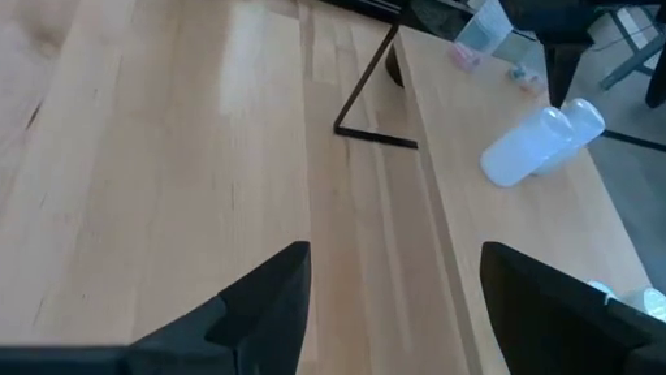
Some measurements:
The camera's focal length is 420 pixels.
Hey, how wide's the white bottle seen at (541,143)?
3.2 centimeters
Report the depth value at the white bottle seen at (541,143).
28.6 centimeters
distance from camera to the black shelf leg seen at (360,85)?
43.2 centimeters
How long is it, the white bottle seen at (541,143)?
6.7 centimeters
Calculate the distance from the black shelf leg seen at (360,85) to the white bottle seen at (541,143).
20.4 centimeters
